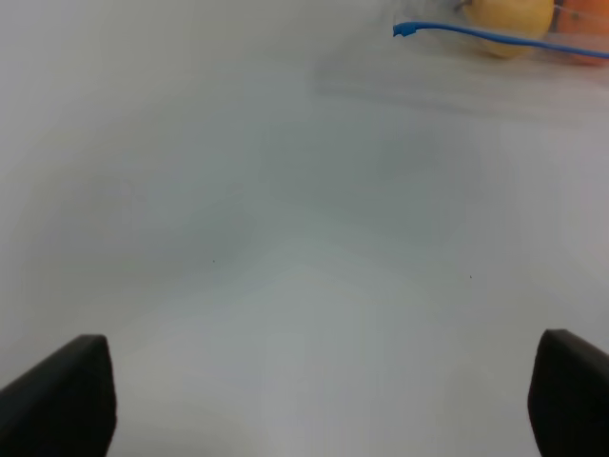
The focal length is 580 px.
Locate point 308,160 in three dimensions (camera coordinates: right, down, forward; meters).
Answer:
(0.005, -0.056, 0.500)

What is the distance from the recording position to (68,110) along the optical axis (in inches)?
20.89

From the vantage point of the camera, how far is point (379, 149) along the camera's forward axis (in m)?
0.51

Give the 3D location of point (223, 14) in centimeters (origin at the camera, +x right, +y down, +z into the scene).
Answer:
(-8.5, -22.2, 61.4)

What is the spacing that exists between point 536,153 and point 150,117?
342mm

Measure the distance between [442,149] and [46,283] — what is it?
339 mm

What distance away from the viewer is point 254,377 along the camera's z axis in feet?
1.25

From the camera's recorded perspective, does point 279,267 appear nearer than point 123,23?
Yes

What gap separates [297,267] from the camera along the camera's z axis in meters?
0.43

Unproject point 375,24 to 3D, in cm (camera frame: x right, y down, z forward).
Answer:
(7.5, -21.0, 60.8)

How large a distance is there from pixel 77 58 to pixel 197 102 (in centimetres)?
13.6

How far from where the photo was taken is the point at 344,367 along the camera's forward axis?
1.255 feet

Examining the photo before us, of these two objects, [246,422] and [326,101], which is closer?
[246,422]

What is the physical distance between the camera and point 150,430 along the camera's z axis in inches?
14.10

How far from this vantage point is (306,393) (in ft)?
1.22

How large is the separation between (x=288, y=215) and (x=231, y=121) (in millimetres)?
119

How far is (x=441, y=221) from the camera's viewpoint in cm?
45.9

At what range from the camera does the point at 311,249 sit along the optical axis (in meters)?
0.44

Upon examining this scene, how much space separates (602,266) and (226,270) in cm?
27.8

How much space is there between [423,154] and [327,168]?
8.6 centimetres
